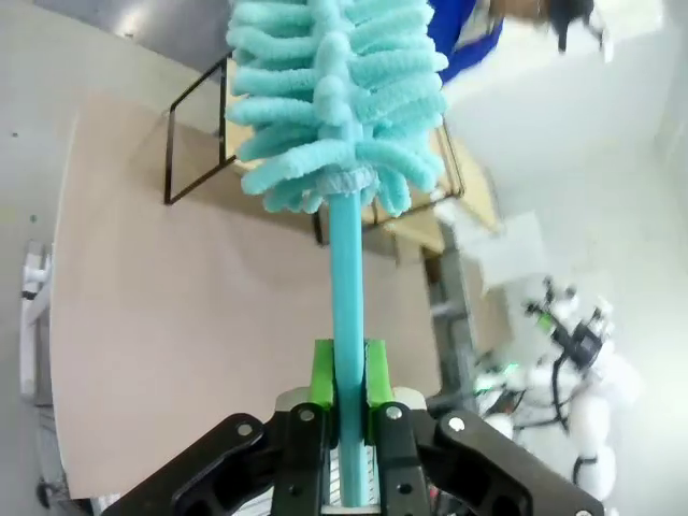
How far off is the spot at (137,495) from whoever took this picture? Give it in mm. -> Roughly 71 mm from the viewpoint.
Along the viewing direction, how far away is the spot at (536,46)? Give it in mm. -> Looks like 1911 mm.
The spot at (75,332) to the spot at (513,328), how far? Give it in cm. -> 315.7 cm or so.
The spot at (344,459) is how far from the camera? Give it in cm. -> Looks like 12.9 cm.
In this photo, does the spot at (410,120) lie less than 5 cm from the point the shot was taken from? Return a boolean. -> false
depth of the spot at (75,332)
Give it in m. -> 0.413 m from the camera.
